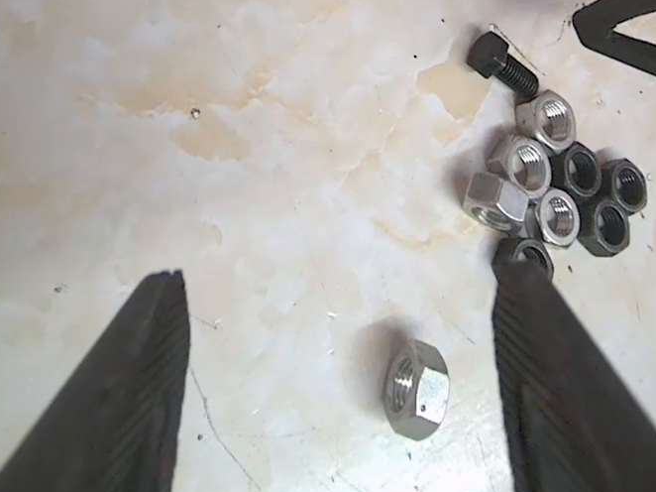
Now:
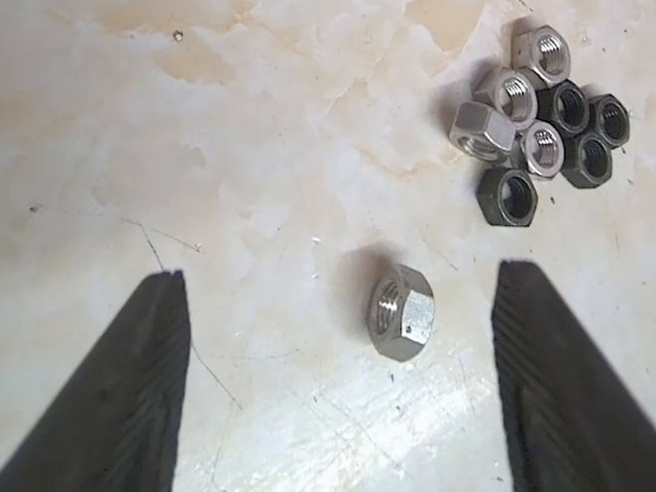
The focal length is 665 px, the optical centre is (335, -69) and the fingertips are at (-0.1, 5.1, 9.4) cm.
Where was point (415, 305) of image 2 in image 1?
[430, 382]
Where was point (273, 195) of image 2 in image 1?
[288, 270]
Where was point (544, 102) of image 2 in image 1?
[556, 168]
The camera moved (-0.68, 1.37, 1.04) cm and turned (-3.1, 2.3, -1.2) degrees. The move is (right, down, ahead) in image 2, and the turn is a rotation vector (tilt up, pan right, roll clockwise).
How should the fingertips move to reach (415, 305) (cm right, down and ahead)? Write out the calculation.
In image 1: (430, 382)
Lens distortion: small, but non-square pixels can throw off triangulation
Estimated depth ≈ 22.0 cm
Right of the camera ≈ 2.7 cm
Down from the camera ≈ 11.6 cm
From the fingertips = (right, down, depth) − fingertips = (2.7, 11.6, 22.0) − (-0.1, 5.1, 9.4) = (2.8, 6.5, 12.6) cm
Is that point where the fingertips would close? no
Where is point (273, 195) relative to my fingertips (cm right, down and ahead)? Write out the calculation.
In image 1: (288, 270)
Lens distortion: small, but non-square pixels can throw off triangulation
Estimated depth ≈ 23.3 cm
Right of the camera ≈ -2.2 cm
Down from the camera ≈ 8.7 cm
From the fingertips = (right, down, depth) − fingertips = (-2.2, 8.7, 23.3) − (-0.1, 5.1, 9.4) = (-2.1, 3.6, 13.9) cm
Is that point where the fingertips would close? no
